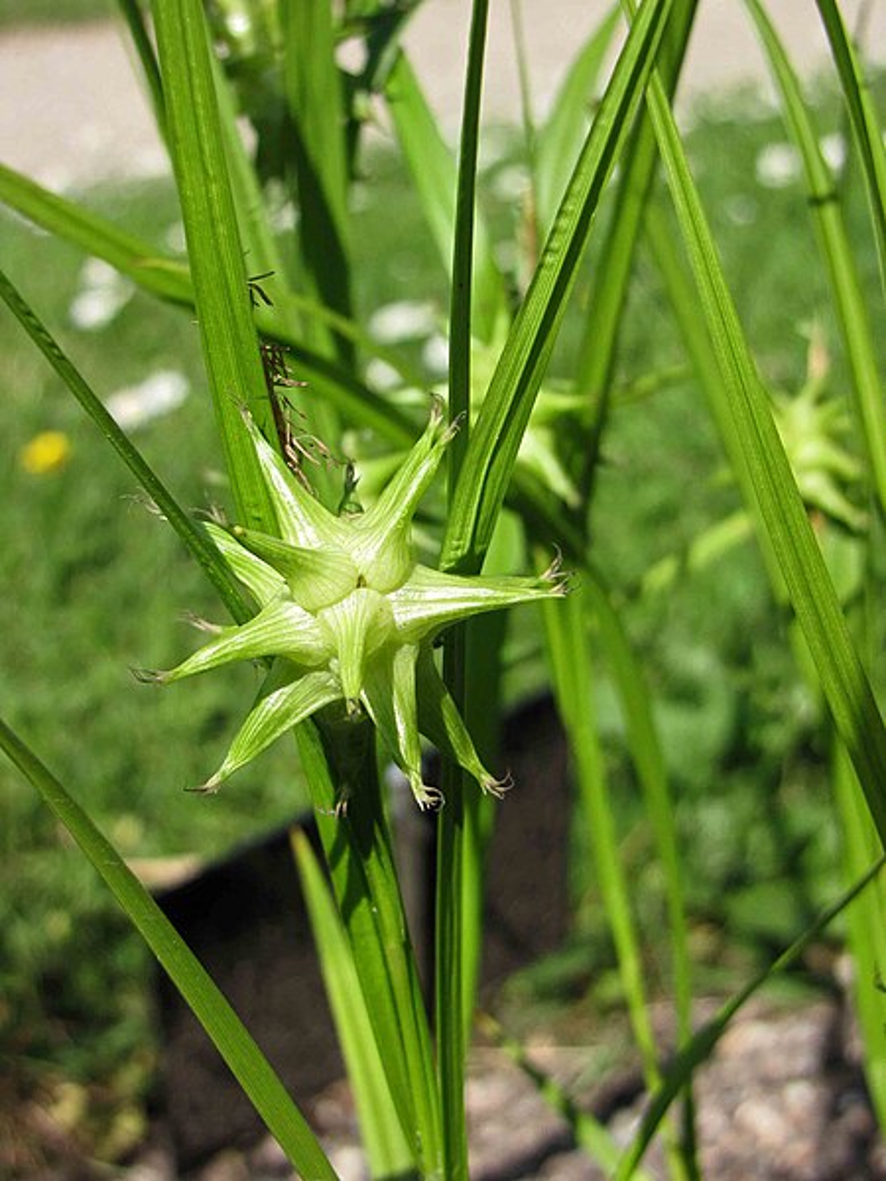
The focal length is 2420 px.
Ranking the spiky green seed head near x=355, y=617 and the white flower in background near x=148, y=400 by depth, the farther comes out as the white flower in background.
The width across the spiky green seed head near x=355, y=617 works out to 3.0 cm.
